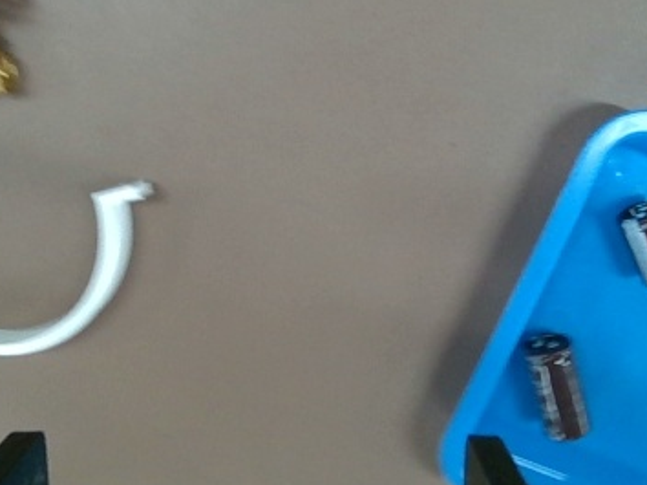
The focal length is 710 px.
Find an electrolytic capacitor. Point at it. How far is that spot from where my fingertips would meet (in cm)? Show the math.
Where the fingertips would meet: at (255, 473), depth ≈ 16.4 cm
Electrolytic capacitor: at (547, 352), depth ≈ 42.9 cm
Ahead = object depth − fingertip depth = 42.9 − 16.4 = 26.5 cm
Right of the fingertips ≈ 16.0 cm
Down from the fingertips ≈ 2.7 cm
Total distance = √(ahead² + right² + down²) = √(26.5² + 16.0² + 2.7²) = 31.1 cm
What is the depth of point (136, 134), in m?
0.443
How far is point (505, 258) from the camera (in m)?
0.449
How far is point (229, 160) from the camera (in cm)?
44.3
